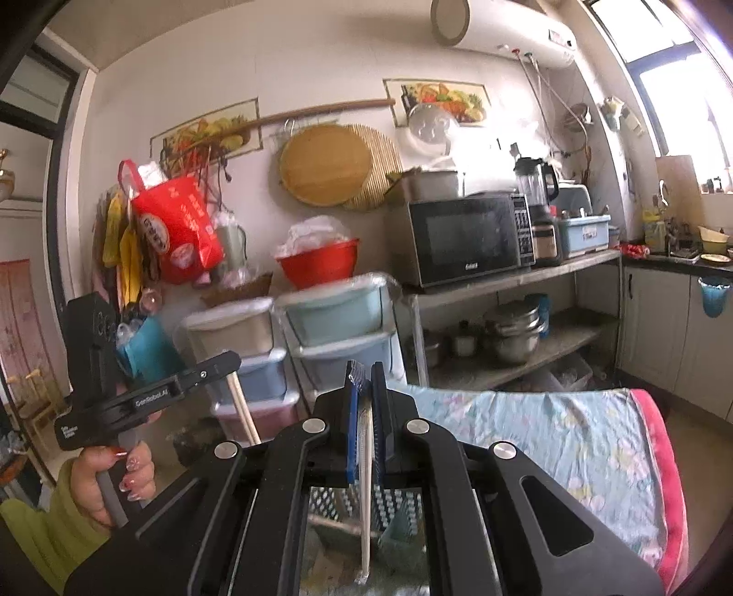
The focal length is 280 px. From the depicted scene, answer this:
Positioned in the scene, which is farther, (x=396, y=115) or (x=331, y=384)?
(x=396, y=115)

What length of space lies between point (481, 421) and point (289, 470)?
1.860ft

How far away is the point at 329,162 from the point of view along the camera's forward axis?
1032 mm

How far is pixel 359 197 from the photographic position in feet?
3.556

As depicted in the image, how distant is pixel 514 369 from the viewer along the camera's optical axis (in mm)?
928

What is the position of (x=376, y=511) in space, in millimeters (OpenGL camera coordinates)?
(17, -280, -299)

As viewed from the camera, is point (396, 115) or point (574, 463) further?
point (396, 115)

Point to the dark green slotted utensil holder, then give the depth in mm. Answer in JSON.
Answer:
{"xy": [399, 509], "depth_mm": 260}

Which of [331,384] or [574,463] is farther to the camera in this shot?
[331,384]

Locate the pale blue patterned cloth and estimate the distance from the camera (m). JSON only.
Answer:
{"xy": [550, 436], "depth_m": 0.398}

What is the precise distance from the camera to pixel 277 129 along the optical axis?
39.64 inches

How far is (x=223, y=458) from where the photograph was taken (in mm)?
63

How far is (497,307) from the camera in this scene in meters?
1.070

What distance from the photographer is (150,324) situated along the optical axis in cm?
92.8

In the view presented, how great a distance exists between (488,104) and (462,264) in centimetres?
102.8

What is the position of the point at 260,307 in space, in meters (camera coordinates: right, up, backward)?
(-0.309, -0.018, -0.806)

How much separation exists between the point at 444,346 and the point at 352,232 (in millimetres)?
599

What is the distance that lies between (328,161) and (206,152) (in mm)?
562

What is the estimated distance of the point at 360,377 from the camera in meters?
0.115
